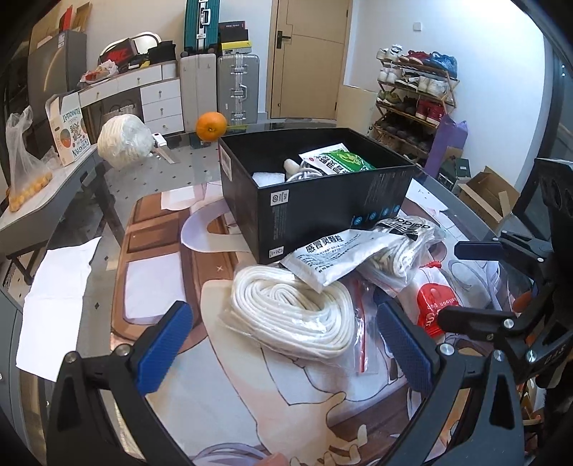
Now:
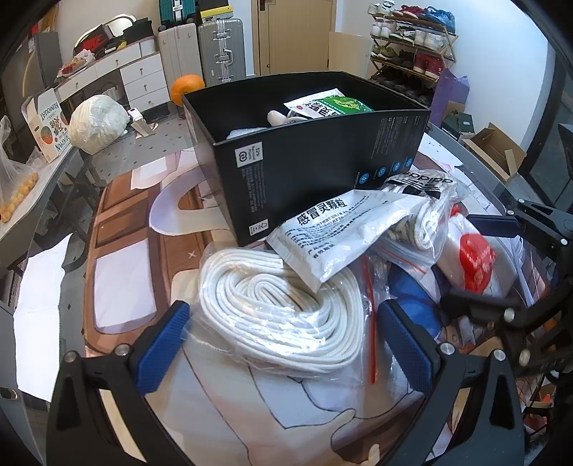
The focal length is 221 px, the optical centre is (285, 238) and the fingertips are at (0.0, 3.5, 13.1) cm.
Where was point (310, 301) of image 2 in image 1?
[313, 305]
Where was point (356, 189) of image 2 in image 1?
[351, 229]
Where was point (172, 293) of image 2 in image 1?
[201, 296]
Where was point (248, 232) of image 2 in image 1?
[268, 254]
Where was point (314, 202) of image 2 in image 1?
[319, 236]
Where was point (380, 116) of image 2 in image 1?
[372, 173]
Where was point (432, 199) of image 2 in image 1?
[410, 240]
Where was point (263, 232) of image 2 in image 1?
[279, 256]
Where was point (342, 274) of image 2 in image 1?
[338, 288]
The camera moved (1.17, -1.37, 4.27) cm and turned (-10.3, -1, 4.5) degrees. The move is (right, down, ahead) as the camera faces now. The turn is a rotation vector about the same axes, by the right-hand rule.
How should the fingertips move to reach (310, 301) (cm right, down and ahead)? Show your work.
Match in image 1: (313, 305)
Lens distortion: small
With the camera's turn undone = (313, 305) rotated by (10.3, 1, -4.5) degrees = (319, 261)
Shift in y = 261 - 301 = -40 px
Pixels from centre = 261 - 238 = 23 px
Depth = (focal length * move down - pixels from centre * move ahead) / shift = (221 * (-1.37) - 23 * 4.27) / (-40) = (-302.77 - 98.21) / (-40) = -400.98 / (-40) = 10.0 cm
Right of the camera ≈ 1.1 cm
Down from the camera ≈ 3.0 cm
From the fingertips = (right, down, depth) - fingertips = (1.1, 3.0, 10.0) - (0.0, 3.5, 13.1) = (1.1, -0.5, -3.1) cm
If I closed now, would that point be between the fingertips? maybe
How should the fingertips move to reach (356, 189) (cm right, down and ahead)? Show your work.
Match in image 1: (351, 229)
Lens distortion: small
With the camera's turn undone = (351, 229) rotated by (10.3, 1, -4.5) degrees = (354, 183)
Shift in y = 183 - 189 = -6 px, too small to triangulate
Depth by eye ≈ 15.0 cm
Right of the camera ≈ 5.1 cm
Down from the camera ≈ -3.5 cm
From the fingertips = (right, down, depth) - fingertips = (5.1, -3.5, 15.0) - (0.0, 3.5, 13.1) = (5.1, -7.0, 1.9) cm
If I closed now, would that point be between the fingertips? no
